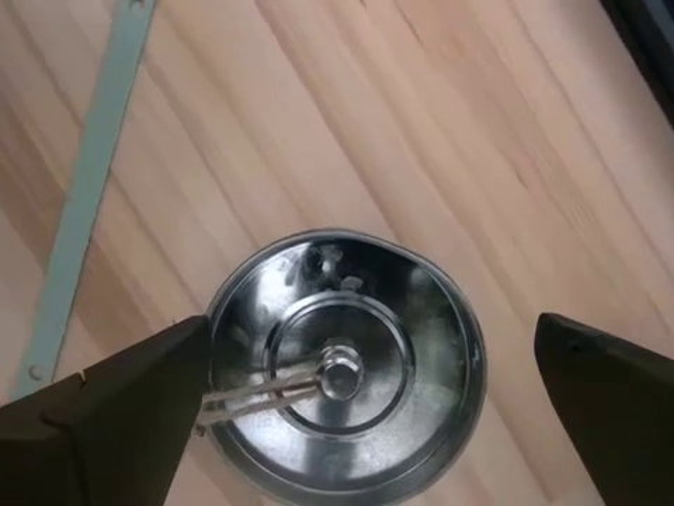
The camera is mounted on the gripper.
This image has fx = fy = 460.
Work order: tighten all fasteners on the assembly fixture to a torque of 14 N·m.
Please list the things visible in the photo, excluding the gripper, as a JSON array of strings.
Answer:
["round shiny metal object with a central knob", "string", "long flat grey-green strip with holes at its ends", "wooden surface", "dark object at the upper right edge"]
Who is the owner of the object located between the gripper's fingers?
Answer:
The owner cannot be determined from the photo.
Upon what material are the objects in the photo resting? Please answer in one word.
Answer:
Wood
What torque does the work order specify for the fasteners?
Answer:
The work order specifies a torque of 14 N·m.
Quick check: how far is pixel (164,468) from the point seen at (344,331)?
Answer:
Roughly 1.9 in in a straight line.
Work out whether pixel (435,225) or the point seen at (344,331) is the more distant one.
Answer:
It would be pixel (435,225).
